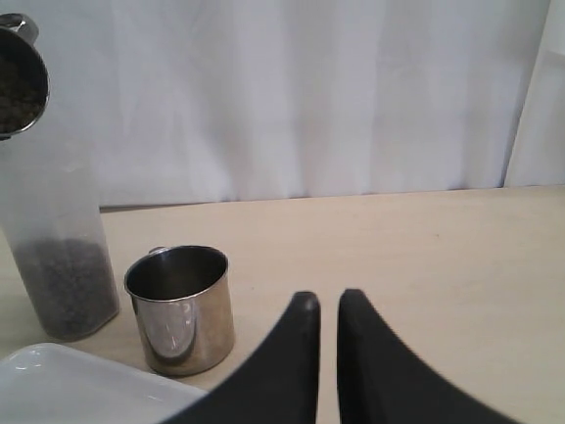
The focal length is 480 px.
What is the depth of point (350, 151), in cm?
70.1
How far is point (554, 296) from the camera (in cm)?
49.6
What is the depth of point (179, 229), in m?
0.644
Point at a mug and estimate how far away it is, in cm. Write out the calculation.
Position in the image: (177, 286)
Opposite edges: (173, 247), (185, 374)
Apparent span = sqrt((185 - 173)**2 + (374 - 247)**2) = 128 px
Physical span ~ 10.9 cm
Depth = focal length * physical span / apparent span = 480 * 10.9 / 128 = 40.9 cm
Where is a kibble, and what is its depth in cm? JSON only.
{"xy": [66, 273], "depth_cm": 41.8}
